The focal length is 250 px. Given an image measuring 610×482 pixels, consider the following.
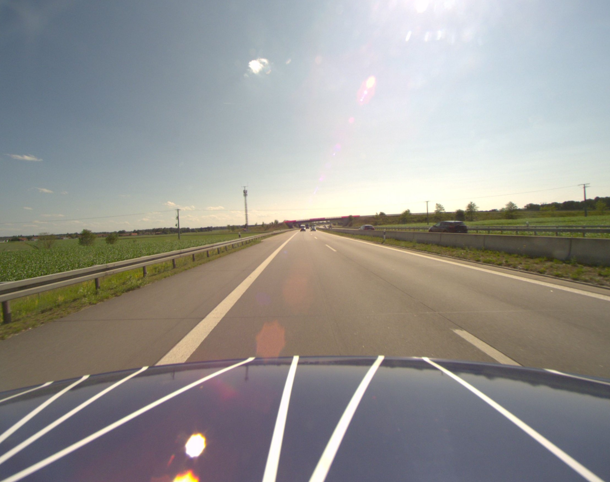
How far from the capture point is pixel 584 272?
7232 millimetres

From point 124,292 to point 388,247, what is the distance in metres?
16.0

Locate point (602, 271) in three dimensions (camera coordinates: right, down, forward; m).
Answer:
(7.78, 0.79, 6.90)

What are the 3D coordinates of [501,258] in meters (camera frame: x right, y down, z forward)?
(7.47, 0.67, 9.91)

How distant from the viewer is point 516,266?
8.60 metres

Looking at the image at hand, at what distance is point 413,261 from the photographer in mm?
11032

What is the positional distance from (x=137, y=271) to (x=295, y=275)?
4877mm

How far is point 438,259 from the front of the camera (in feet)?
38.8

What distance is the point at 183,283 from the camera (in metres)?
7.91

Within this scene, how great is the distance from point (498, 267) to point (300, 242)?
1835cm

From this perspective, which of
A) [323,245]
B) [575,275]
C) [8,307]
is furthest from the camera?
[323,245]

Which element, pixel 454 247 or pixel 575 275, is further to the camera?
pixel 454 247

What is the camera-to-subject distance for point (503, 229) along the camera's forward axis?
26.3 metres

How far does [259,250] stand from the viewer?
18.6 meters

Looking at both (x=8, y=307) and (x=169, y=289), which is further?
(x=169, y=289)

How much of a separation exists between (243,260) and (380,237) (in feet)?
53.5

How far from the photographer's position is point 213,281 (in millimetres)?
8056

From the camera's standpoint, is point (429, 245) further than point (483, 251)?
Yes

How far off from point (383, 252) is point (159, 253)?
34007mm

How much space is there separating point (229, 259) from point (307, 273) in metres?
6.31

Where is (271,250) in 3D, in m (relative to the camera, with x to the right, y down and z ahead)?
(-2.47, 0.68, 18.20)

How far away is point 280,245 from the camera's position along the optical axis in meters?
22.4

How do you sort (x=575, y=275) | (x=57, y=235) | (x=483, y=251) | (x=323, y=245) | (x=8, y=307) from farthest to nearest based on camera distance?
1. (x=57, y=235)
2. (x=323, y=245)
3. (x=483, y=251)
4. (x=575, y=275)
5. (x=8, y=307)
